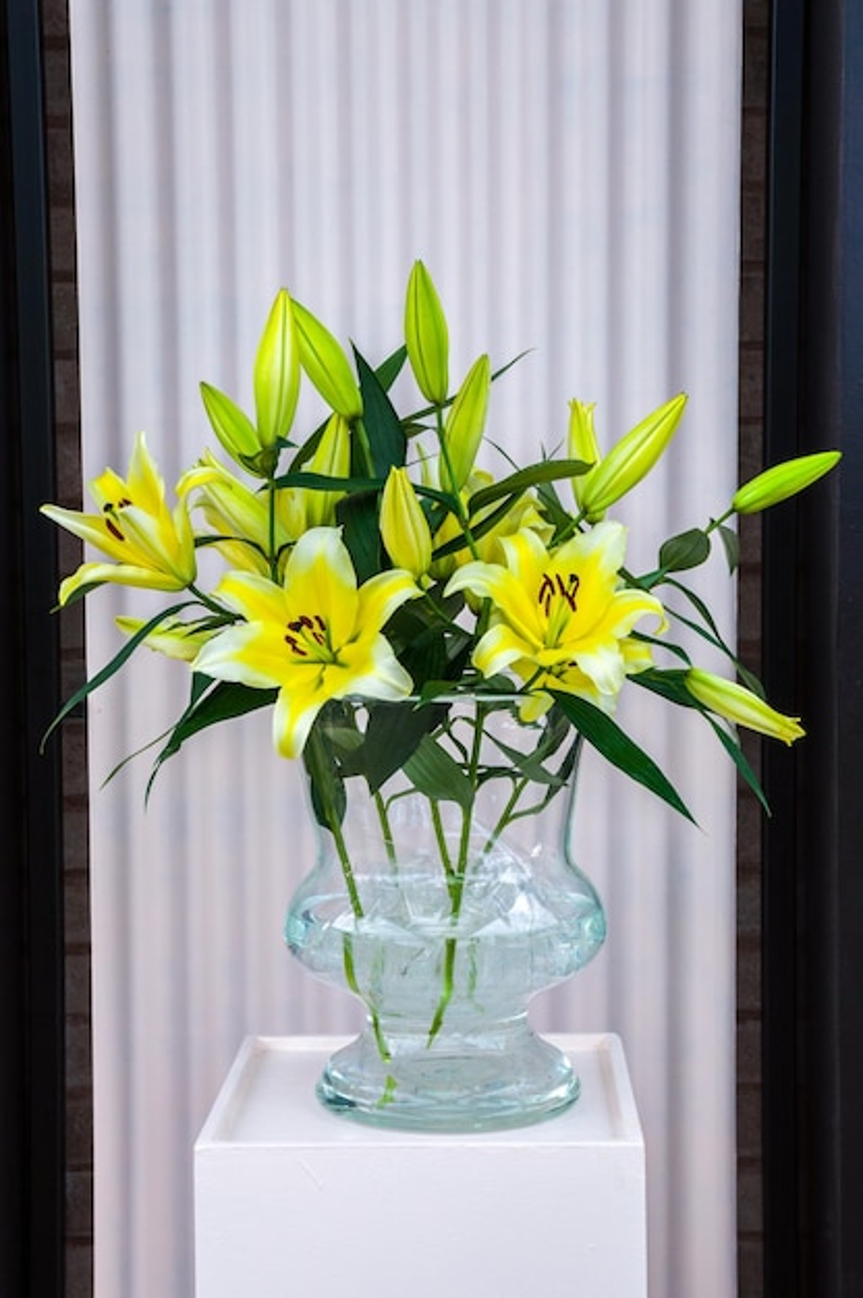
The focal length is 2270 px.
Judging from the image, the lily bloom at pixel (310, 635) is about 0.5 ft long.
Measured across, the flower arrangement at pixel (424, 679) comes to 2.1 ft.
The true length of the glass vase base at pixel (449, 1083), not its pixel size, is 0.7 ft.
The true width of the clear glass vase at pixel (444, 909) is 0.8 ft.
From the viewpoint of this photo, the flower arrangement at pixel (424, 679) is 5.8 ft away.
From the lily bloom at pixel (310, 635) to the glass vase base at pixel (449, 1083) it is 1.3 ft.
